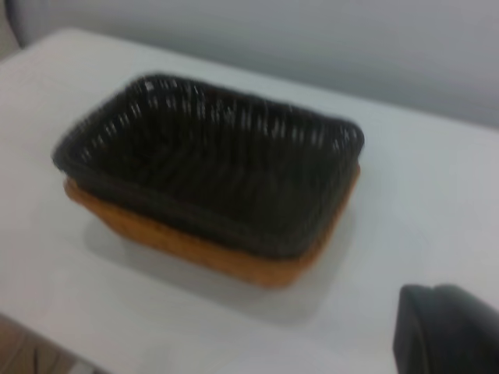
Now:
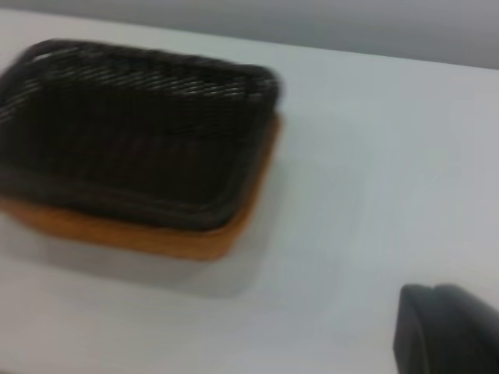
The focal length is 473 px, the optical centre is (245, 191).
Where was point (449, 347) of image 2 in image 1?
on the gripper
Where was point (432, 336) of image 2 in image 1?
on the gripper
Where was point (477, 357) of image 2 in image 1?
on the gripper
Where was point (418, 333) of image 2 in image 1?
on the gripper
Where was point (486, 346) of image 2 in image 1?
on the gripper
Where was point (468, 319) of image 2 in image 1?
on the gripper
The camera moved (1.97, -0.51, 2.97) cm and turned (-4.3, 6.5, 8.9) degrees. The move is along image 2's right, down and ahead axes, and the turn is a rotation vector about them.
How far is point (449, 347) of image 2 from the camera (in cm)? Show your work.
In image 1: it moves with the camera, so can't triangulate
Estimated depth ≈ 9.3 cm
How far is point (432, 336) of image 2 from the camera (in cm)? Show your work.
In image 1: it moves with the camera, so can't triangulate
Estimated depth ≈ 9.9 cm
